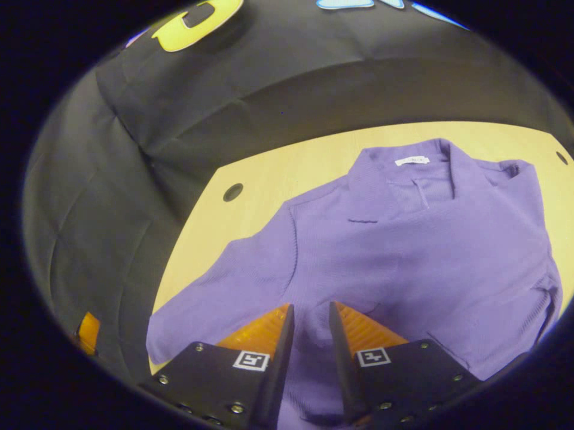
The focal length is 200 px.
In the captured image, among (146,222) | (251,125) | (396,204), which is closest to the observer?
(396,204)

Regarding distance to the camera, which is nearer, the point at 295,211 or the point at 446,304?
the point at 446,304

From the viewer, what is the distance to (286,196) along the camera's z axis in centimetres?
30.8

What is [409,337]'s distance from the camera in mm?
105

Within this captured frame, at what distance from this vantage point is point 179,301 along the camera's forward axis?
0.24 metres

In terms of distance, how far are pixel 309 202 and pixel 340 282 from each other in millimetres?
137

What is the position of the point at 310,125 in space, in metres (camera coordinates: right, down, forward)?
(0.047, -0.232, 0.388)

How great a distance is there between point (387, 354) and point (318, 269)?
0.15 m

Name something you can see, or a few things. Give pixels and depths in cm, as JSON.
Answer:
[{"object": "purple garment", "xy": [403, 251], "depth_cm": 15.8}]

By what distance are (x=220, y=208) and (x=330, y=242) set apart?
0.26 metres

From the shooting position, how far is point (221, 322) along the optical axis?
0.655ft

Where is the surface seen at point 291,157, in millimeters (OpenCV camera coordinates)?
(7, -137, 383)

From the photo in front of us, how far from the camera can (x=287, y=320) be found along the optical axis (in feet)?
0.38

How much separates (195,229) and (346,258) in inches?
12.75

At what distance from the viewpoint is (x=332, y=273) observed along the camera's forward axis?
189 mm

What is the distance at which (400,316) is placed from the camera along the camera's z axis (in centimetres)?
12.3

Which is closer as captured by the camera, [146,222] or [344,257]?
[344,257]

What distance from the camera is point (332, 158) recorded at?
32.4 cm
